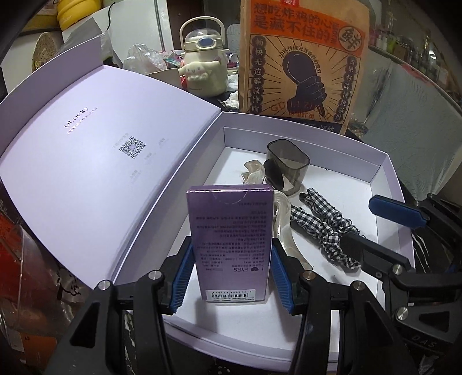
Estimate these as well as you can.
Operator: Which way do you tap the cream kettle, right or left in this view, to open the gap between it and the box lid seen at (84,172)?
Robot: right
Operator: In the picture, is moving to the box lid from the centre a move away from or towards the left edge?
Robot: towards
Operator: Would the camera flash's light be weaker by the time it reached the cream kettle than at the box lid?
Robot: yes
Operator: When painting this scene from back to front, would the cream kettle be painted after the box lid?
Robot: no
